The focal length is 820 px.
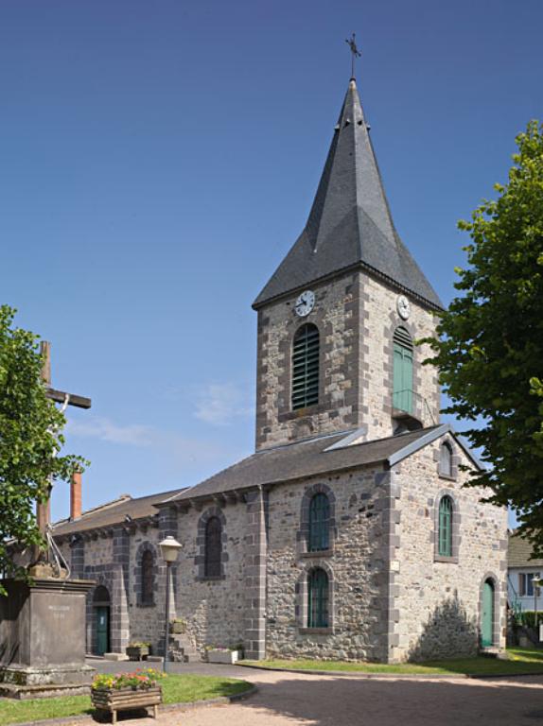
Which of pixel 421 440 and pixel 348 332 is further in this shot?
pixel 348 332

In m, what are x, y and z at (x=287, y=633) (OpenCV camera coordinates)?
(0.45, 7.87, 23.73)

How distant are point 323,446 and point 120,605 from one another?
427 inches

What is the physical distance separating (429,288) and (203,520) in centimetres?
1266

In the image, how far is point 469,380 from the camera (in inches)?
527

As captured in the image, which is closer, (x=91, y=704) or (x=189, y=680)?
(x=91, y=704)

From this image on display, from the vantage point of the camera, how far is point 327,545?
2311 centimetres

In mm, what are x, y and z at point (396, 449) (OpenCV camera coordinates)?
(3441, 2376, 22438)

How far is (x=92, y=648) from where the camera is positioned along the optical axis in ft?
108

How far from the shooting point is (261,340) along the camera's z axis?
32.2 m

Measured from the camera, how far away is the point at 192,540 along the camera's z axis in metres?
28.1

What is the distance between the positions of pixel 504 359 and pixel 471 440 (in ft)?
6.34

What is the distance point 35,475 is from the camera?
49.7ft

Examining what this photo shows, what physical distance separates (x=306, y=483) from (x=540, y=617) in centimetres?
1867

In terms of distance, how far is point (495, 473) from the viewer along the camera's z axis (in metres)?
13.7

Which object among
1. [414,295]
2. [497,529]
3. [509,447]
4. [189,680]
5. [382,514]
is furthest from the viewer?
[414,295]

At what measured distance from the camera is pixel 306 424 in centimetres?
2928

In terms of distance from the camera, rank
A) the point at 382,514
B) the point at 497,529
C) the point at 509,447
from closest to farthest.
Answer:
1. the point at 509,447
2. the point at 382,514
3. the point at 497,529

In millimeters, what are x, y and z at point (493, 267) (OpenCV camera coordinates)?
(3650, -1580, 13445)

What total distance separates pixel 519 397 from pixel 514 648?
1944cm

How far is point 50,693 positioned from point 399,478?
11.1 meters

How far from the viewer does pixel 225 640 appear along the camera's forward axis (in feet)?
84.1

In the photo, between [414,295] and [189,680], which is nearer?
[189,680]
